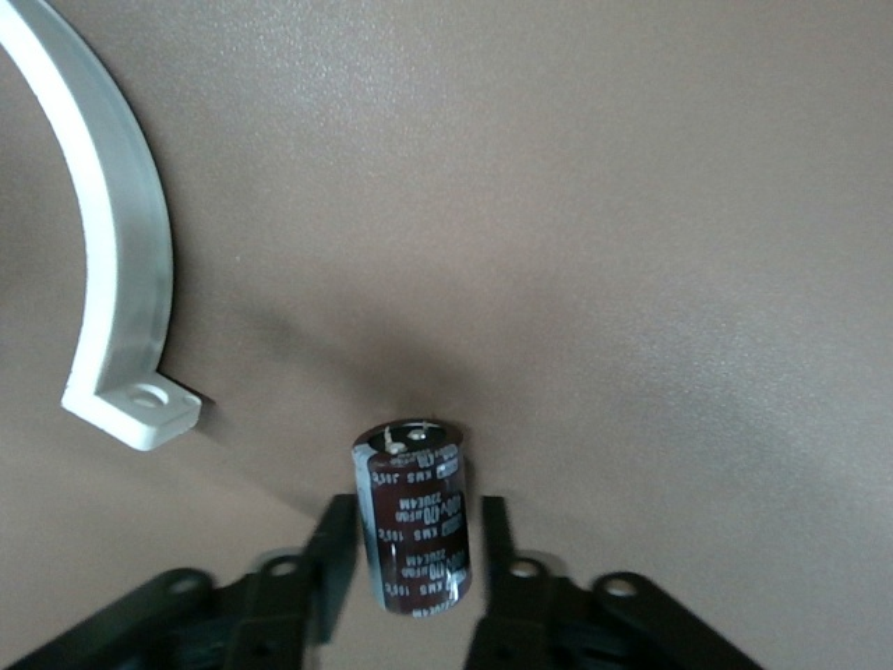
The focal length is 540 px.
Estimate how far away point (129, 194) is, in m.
0.128
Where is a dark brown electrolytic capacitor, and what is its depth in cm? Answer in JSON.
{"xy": [415, 518], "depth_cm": 13.3}
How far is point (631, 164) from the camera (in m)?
0.143
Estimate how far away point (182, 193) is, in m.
0.144
